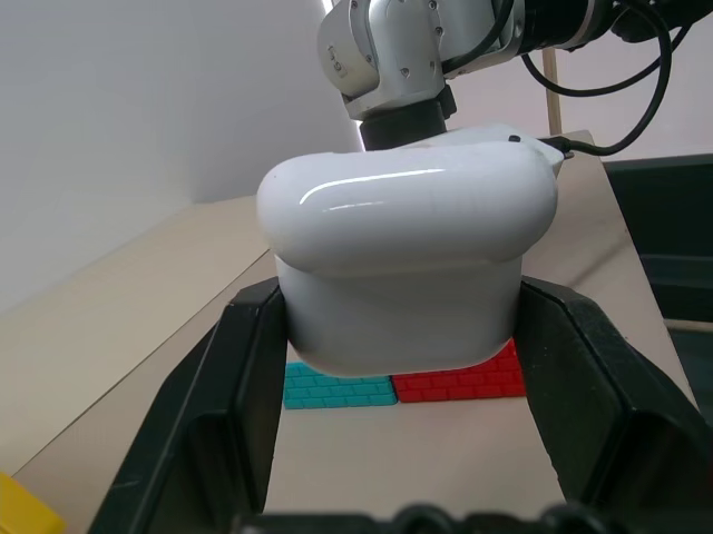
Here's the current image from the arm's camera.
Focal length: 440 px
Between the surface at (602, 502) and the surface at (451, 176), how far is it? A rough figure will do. 6 cm
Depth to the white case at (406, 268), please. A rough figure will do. 8 cm
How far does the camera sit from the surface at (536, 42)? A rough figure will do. 28 cm
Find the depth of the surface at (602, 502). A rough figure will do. 7 cm
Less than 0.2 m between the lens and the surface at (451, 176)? yep
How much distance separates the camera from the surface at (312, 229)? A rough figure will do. 7 cm
